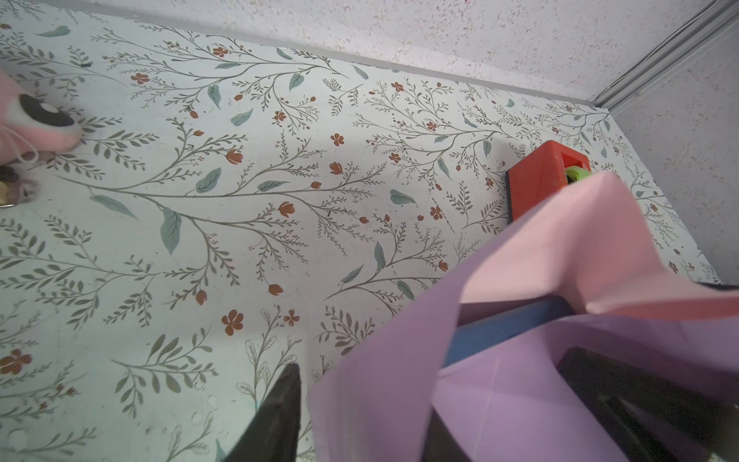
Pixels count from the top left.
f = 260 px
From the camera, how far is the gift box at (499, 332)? Approximately 0.115 metres
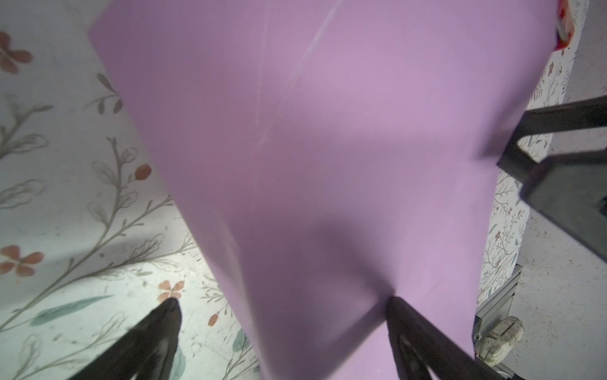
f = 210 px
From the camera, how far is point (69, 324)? Approximately 0.103 metres
